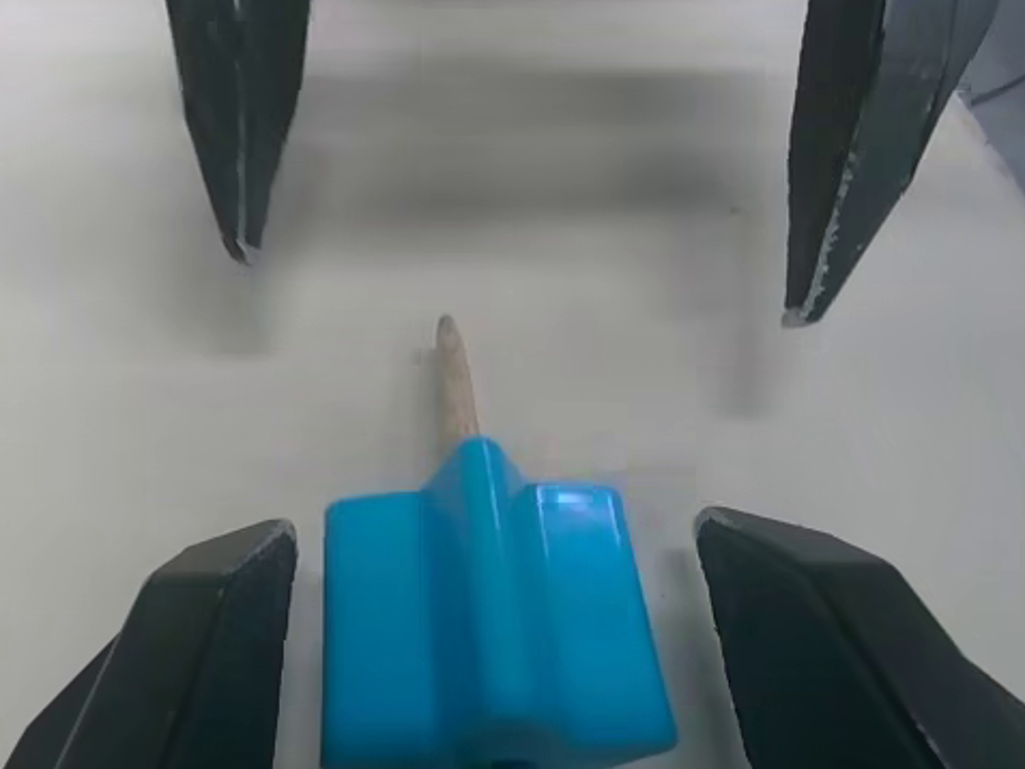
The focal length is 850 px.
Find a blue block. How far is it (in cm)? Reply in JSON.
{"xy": [491, 639], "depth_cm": 7.7}
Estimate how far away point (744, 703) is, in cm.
8.3
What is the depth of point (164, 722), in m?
0.061
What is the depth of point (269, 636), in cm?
7.4
